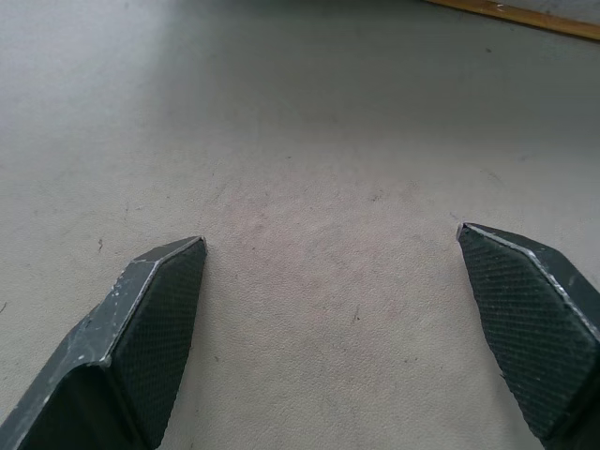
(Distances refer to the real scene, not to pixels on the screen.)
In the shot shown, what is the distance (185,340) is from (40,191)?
74mm

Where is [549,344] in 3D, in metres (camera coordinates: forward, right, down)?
(0.065, 0.045, 0.021)

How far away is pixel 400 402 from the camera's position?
0.09m

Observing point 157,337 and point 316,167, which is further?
point 316,167

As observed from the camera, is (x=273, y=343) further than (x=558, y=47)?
No

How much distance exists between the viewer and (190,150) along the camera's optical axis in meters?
0.12

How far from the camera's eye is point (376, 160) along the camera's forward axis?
119 mm

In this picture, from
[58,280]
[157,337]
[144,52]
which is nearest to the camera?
[157,337]

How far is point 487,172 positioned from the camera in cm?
11.8

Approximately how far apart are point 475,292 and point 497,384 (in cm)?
2.3

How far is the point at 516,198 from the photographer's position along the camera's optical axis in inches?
4.51

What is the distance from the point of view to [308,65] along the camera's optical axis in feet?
0.44

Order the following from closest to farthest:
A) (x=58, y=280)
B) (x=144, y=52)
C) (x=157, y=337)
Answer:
1. (x=157, y=337)
2. (x=58, y=280)
3. (x=144, y=52)

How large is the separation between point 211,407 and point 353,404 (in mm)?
34

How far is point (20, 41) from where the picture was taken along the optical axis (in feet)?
0.46

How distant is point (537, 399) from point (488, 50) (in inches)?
4.95

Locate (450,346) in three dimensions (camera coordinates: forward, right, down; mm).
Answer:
(95, 39, 31)

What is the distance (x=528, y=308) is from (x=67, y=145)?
13.8 cm

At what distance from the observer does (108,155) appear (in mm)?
119

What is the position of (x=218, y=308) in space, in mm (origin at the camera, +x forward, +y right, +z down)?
(99, -22, 22)

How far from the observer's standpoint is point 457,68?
0.14 metres

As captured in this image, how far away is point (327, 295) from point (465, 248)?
0.04 meters

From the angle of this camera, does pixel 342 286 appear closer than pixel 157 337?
No
